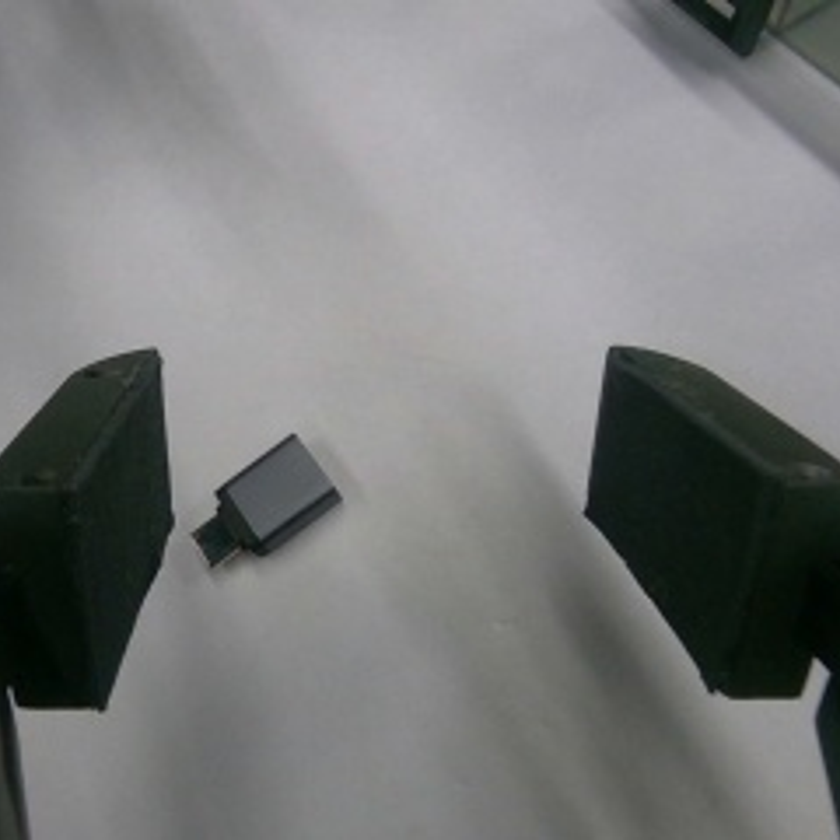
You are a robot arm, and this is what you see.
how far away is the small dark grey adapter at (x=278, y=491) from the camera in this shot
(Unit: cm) 13.2 cm.
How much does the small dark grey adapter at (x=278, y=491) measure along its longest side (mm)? 26 mm.
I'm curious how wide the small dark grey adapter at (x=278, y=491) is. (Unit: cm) 1.4 cm.
